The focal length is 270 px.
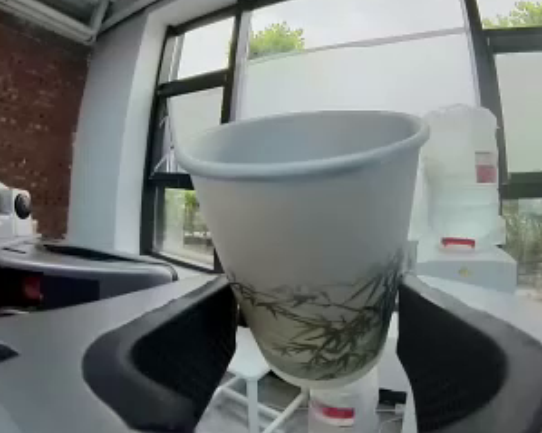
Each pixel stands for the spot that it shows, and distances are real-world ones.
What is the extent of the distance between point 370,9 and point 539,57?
1108 mm

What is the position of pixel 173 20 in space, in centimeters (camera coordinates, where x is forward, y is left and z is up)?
(215.0, 102.0, 177.9)

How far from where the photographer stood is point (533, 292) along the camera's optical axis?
114.0cm

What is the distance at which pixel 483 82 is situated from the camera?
102.8 centimetres

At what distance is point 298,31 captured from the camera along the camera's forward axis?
163.7cm

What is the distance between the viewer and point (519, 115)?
101.5 centimetres

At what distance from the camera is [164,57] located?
2257 millimetres

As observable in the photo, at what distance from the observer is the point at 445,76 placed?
1194 mm

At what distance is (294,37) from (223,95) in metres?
0.678

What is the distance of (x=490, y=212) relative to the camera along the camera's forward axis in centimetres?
68.8

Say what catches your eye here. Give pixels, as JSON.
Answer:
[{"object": "cup", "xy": [309, 227]}]

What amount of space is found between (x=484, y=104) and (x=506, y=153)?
294 mm

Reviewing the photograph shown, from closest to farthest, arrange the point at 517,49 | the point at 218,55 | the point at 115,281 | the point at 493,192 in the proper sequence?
1. the point at 115,281
2. the point at 493,192
3. the point at 517,49
4. the point at 218,55

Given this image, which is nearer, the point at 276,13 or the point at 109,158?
the point at 276,13

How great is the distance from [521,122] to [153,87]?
283.6 centimetres

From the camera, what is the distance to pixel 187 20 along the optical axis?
2.153 m

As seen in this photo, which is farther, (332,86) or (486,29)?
(332,86)

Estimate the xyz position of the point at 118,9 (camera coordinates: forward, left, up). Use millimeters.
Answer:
(2147, 1662, 1943)
